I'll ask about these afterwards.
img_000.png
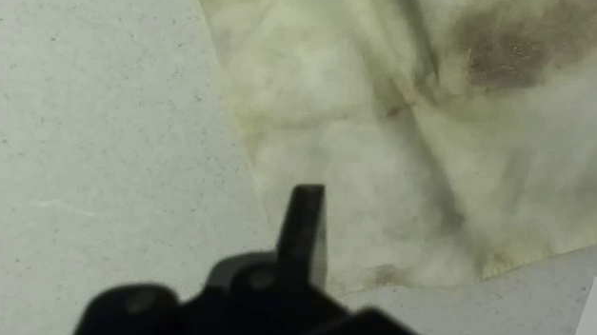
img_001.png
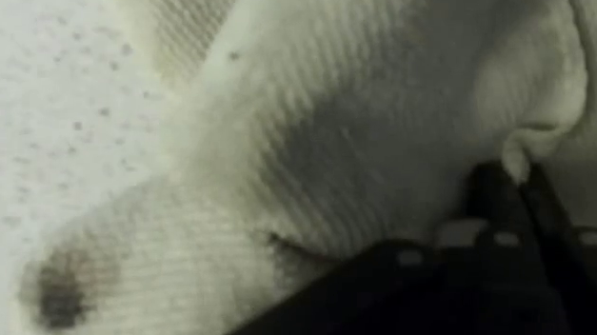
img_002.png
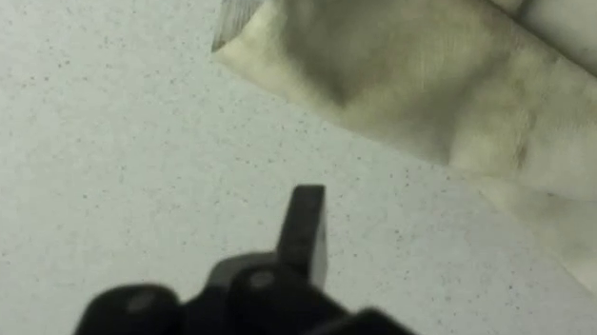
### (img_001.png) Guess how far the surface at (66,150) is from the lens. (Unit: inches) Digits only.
7.9

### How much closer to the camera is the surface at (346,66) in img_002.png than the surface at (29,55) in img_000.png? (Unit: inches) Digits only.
7.2

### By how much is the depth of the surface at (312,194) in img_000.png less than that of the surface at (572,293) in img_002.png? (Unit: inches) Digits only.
9.5

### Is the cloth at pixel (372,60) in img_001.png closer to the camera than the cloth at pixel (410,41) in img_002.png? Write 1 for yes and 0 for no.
1

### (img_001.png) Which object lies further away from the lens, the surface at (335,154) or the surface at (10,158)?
surface at (10,158)

